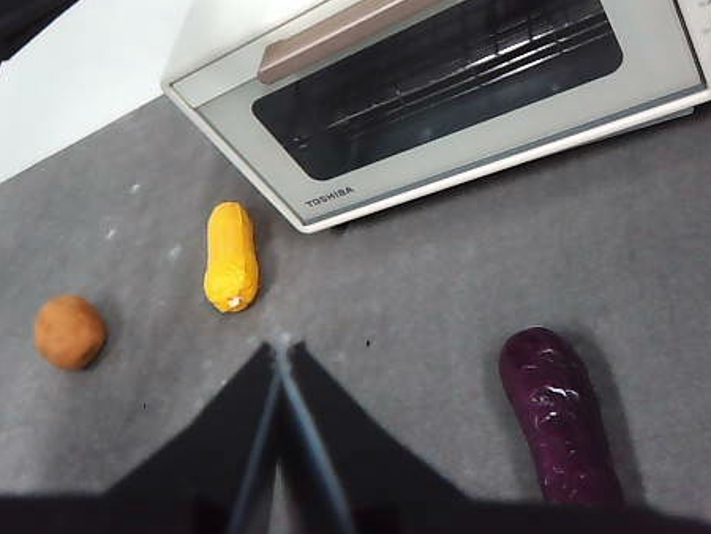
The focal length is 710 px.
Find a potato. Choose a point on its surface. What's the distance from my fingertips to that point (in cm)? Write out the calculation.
Where the fingertips would meet: at (293, 391), depth ≈ 12.3 cm
Potato: at (70, 332), depth ≈ 65.5 cm
Forward = object depth − fingertip depth = 65.5 − 12.3 = 53.2 cm
Right of the fingertips ≈ -20.0 cm
Down from the fingertips ≈ 7.3 cm
Distance = √(forward² + right² + down²) = √(53.2² + (-20.0)² + 7.3²) = 57.3 cm
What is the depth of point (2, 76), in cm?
101.6
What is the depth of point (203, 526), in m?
0.061
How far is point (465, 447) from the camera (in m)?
0.401
